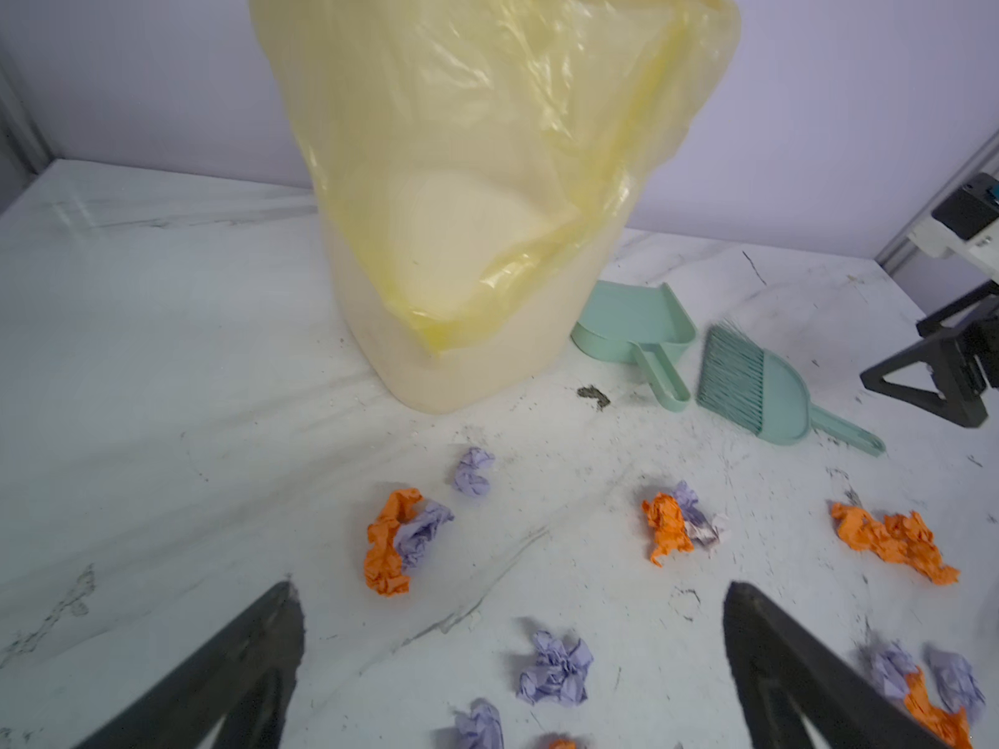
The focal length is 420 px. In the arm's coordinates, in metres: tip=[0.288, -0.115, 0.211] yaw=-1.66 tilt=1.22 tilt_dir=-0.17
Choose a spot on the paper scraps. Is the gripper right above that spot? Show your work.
Paper scraps: pixel (393, 545)
Going straight down, the gripper lands at: (441, 719)
Gap right in the image ≈ -0.040 m
Gap up in the image ≈ 0.075 m
Image right, in the arm's axes = (cos(yaw), sin(yaw)) = (cos(-1.66), sin(-1.66)) = (-0.089, -0.996)
Image up, in the arm's axes = (-sin(yaw), cos(yaw)) = (0.996, -0.089)
Move = gap right * image right + gap up * image up = -0.040 * (-0.089, -0.996) + 0.075 * (0.996, -0.089) = (0.078, 0.033) m
Goal = tip + move = (0.288, -0.115) + (0.078, 0.033) = (0.366, -0.082) m
Length of the move = sqrt(0.078^2 + 0.033^2) = 0.085 m
Lined up (within 0.02 m)? 0.085 >= 0.02, so no
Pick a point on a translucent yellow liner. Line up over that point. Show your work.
Translucent yellow liner: pixel (513, 130)
Going straight down, the gripper lands at: (441, 719)
Gap right in the image ≈ -0.008 m (as if seen from straight overhead; perspective puts the point's pixel right of the landing spot)
Gap up in the image ≈ 0.151 m
Image right, in the arm's axes = (cos(yaw), sin(yaw)) = (cos(-1.66), sin(-1.66)) = (-0.089, -0.996)
Image up, in the arm's axes = (-sin(yaw), cos(yaw)) = (0.996, -0.089)
Move = gap right * image right + gap up * image up = -0.008 * (-0.089, -0.996) + 0.151 * (0.996, -0.089) = (0.151, -0.005) m
Goal = tip + move = (0.288, -0.115) + (0.151, -0.005) = (0.439, -0.120) m
Length of the move = sqrt(0.151^2 + (-0.005)^2) = 0.151 m
Lined up before moving (within 0.02 m)? 0.151 >= 0.02, so no
